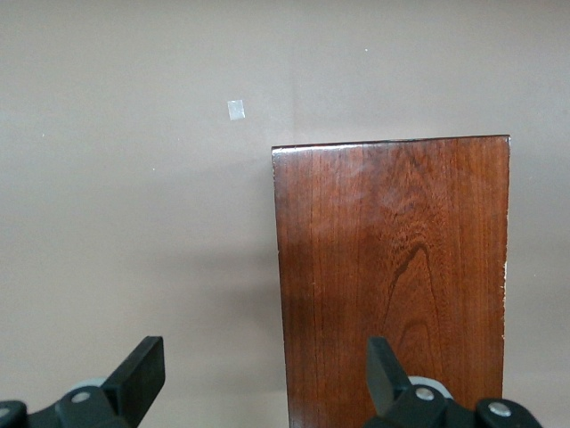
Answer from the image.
In terms of distance from the camera, by what margin does the point at (302, 140) exceed the box near (392, 267)? Roughly is fine. Answer in a sentence.
Answer:
With the box near (392, 267) set to zero depth, the point at (302, 140) sits at 0.19 meters.
Say which is nearer to the lens: the point at (384, 265) or the point at (525, 230). Answer in a sentence.
Answer:
In this photo, of the point at (384, 265) and the point at (525, 230), the one closer to the camera is the point at (384, 265).
Which is further into the scene, the point at (217, 198) or the point at (384, 387)? Answer in a sentence.
Answer:
Of the point at (217, 198) and the point at (384, 387), the one farther from the camera is the point at (217, 198).
How far from the camera would you say the point at (231, 314) is? Roughly is fine. Answer in a sentence.
Answer:
The point at (231, 314) is at a depth of 0.60 meters.
